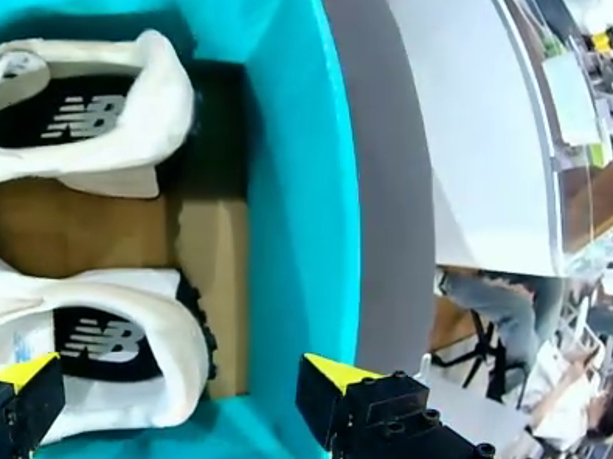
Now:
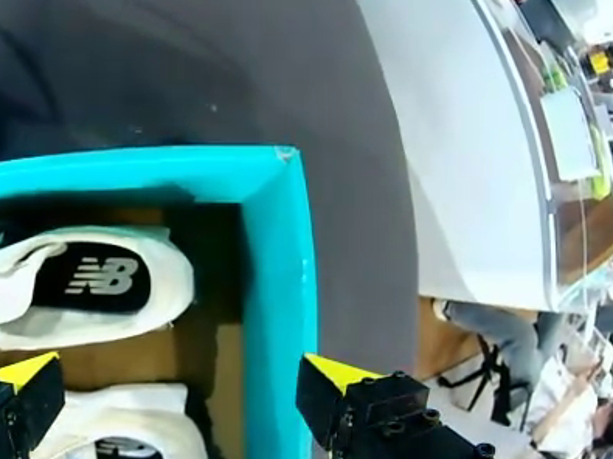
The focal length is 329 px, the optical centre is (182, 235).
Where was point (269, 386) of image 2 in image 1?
[287, 254]
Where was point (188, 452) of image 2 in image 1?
[181, 331]
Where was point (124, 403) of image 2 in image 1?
[101, 280]
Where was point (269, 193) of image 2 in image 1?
[279, 20]
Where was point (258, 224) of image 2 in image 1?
[266, 65]
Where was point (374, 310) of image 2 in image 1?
[392, 214]
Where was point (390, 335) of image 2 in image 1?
[409, 248]
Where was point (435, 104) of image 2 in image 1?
[438, 63]
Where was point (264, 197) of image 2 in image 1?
[273, 32]
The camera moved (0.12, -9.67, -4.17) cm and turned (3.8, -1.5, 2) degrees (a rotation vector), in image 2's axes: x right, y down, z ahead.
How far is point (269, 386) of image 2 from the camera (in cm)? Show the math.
In image 1: (287, 254)
Lens distortion: too large to triangulate
Depth by eye ≈ 23.1 cm
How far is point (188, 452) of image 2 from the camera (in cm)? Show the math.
In image 1: (181, 331)
Lens distortion: too large to triangulate
Depth by eye ≈ 20.2 cm
